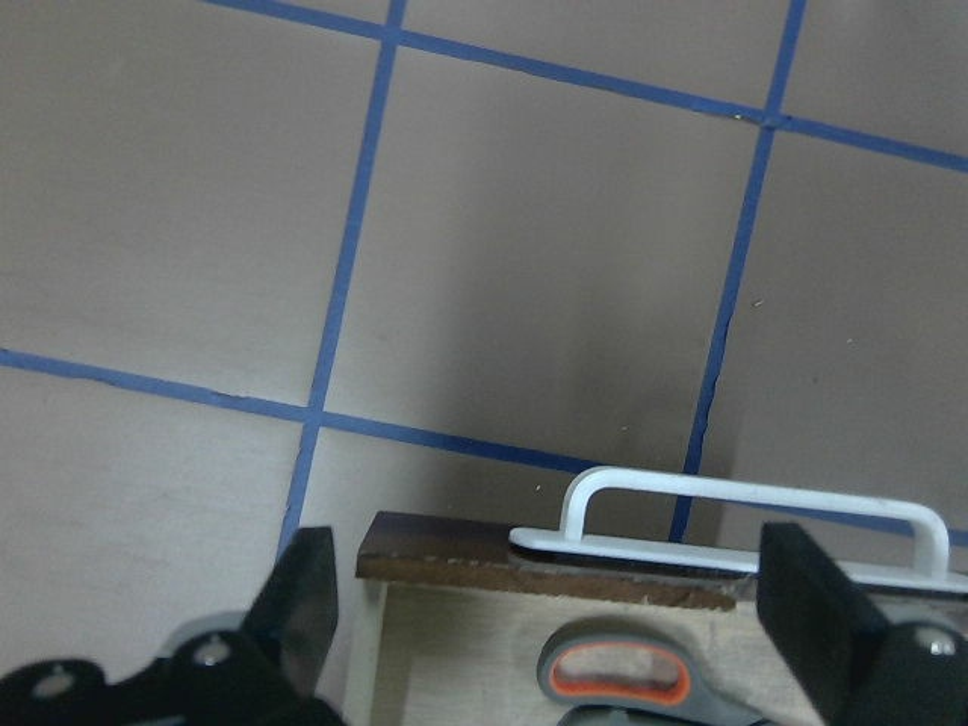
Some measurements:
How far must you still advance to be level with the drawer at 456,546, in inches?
3.9 inches
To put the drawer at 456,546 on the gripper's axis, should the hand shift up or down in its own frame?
Down
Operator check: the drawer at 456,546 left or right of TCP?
Left
